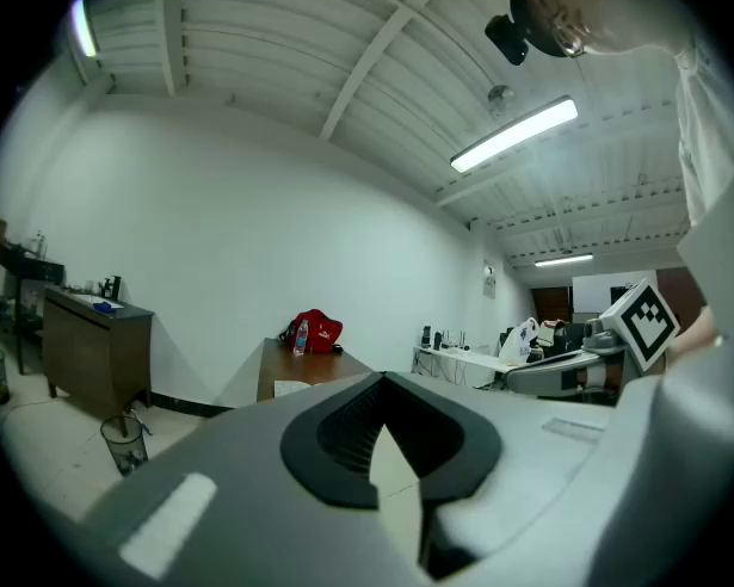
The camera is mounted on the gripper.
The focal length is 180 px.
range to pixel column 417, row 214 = 2049 millimetres
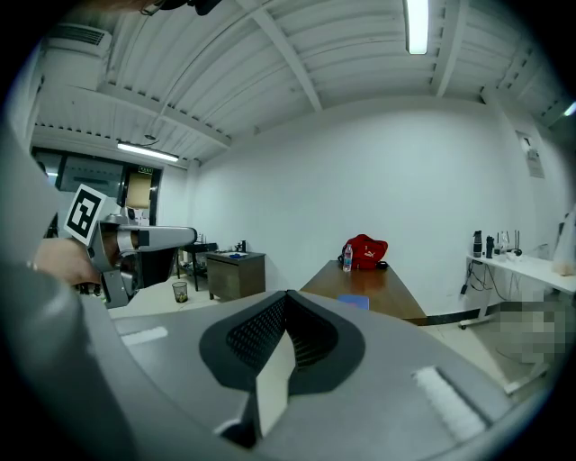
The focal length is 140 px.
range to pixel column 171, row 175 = 2700 millimetres
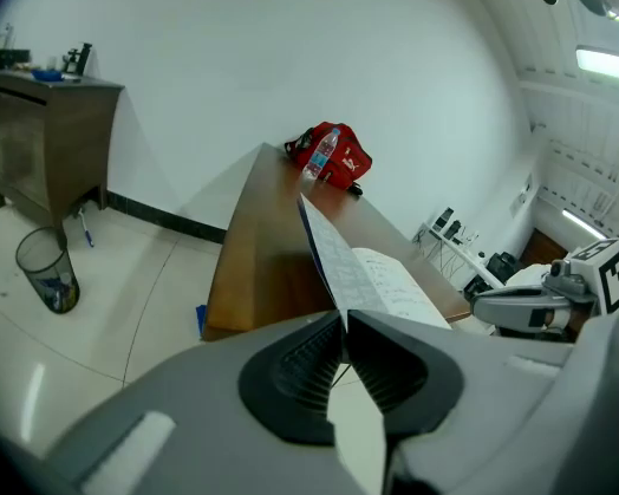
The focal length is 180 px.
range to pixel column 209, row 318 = 126 millimetres
